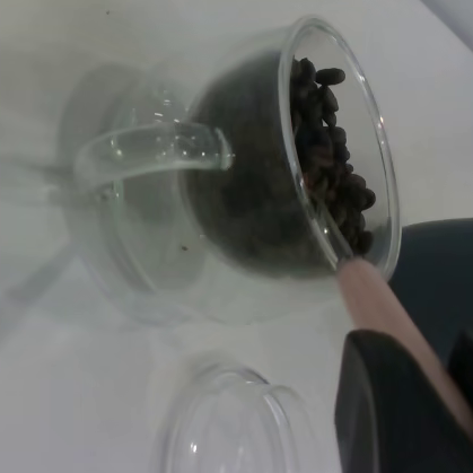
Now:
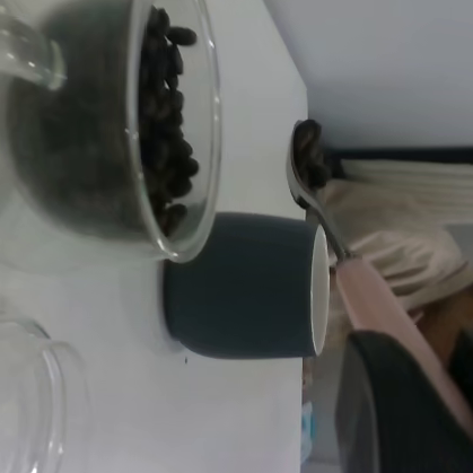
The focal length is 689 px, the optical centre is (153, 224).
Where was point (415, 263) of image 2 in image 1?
out of view
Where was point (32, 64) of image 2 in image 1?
[203, 154]
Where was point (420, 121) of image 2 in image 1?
out of view
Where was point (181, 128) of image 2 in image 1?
[348, 162]
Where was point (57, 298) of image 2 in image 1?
[266, 342]
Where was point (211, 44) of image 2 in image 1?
[361, 78]
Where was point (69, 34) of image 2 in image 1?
[225, 108]
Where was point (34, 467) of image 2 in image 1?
out of view
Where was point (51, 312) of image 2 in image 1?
[263, 355]
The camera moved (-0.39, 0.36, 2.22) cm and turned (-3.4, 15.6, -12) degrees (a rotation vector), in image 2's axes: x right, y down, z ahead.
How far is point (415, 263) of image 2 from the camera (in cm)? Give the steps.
Same point in image 1: out of view, so can't triangulate
Depth by eye ≈ 118.2 cm
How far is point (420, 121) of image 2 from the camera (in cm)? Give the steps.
Same point in image 1: out of view, so can't triangulate
Depth by eye ≈ 115.3 cm
